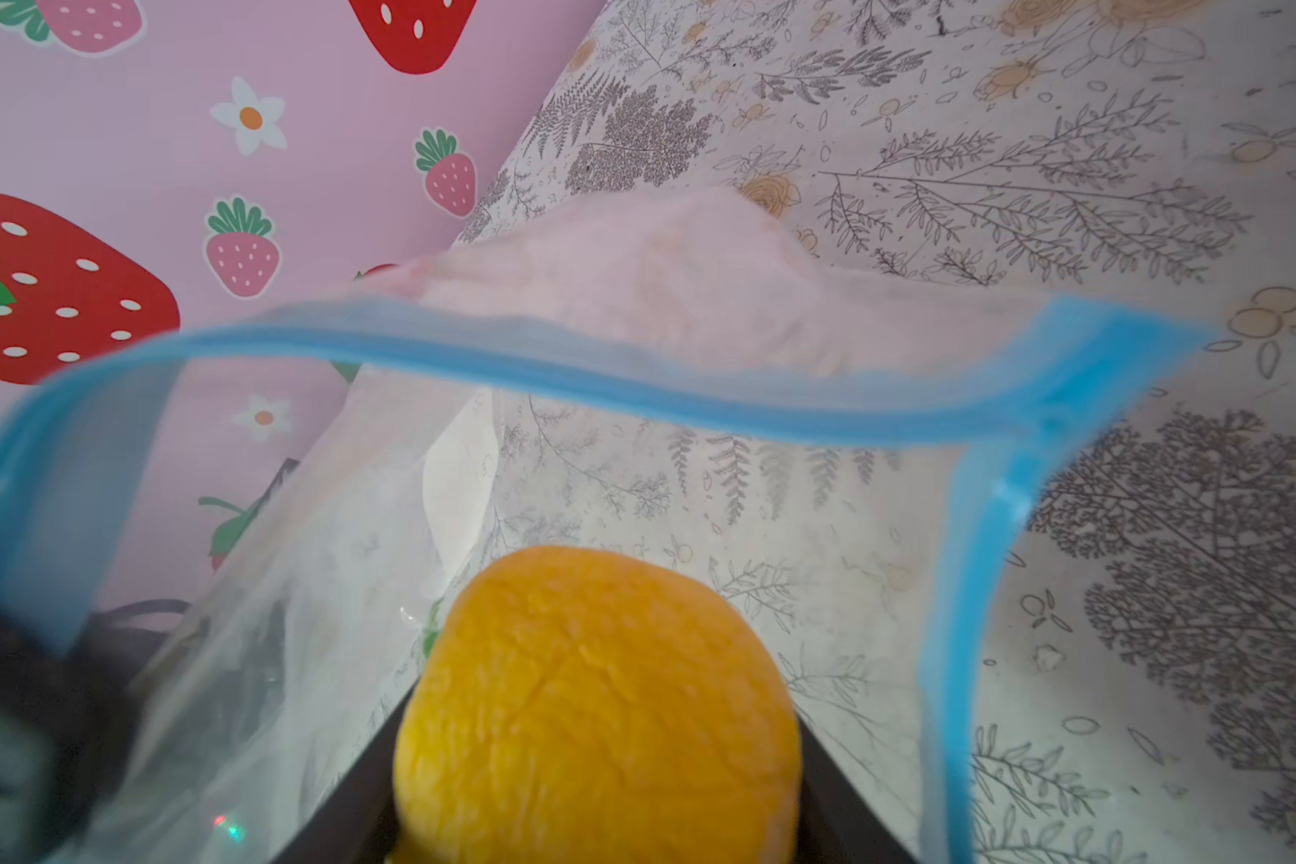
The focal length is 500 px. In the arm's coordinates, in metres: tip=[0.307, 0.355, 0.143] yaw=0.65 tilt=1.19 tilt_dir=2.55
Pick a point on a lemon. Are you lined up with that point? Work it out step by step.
Lemon: at (599, 732)
Where the gripper would land if it went straight down: (588, 690)
Offset right in the picture ≈ 0.023 m
Offset up in the picture ≈ -0.008 m
Picture right, in the arm's axes = (cos(yaw), sin(yaw)) = (cos(0.65), sin(0.65)) = (0.796, 0.605)
Picture up, in the arm's axes = (-sin(yaw), cos(yaw)) = (-0.605, 0.796)
Move = offset right × picture right + offset up × picture up = 0.023 × (0.796, 0.605) + (-0.008) × (-0.605, 0.796) = (0.023, 0.008) m
New position = tip + move = (0.307, 0.355) + (0.023, 0.008) = (0.330, 0.363) m
Length of the move = √(0.023² + 0.008²) = 0.024 m
Lined up (within 0.02 m)? 0.024 ≥ 0.02, so no
